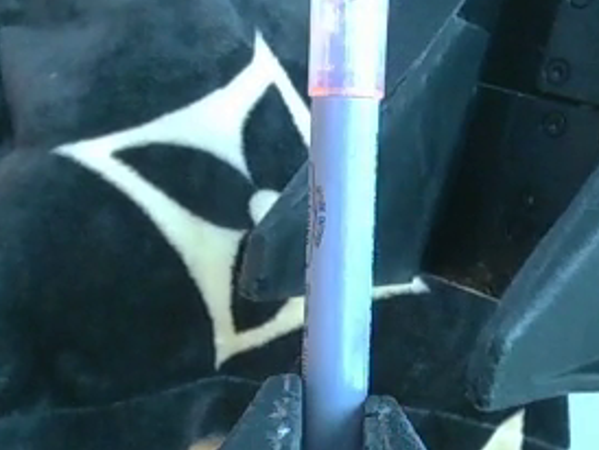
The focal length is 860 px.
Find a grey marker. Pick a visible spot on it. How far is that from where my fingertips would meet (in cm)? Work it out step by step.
Where the fingertips would meet: pixel (335, 411), depth ≈ 14.9 cm
Grey marker: pixel (346, 191), depth ≈ 13.5 cm
Forward = object depth - fingertip depth = 13.5 - 14.9 = -1.4 cm
Right of the fingertips ≈ 0.2 cm
Down from the fingertips ≈ -3.6 cm
Distance = √(forward² + right² + down²) = √((-1.4)² + 0.2² + (-3.6)²) = 3.9 cm
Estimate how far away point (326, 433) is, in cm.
14.3
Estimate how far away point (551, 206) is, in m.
0.201
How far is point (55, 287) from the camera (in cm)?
31.9
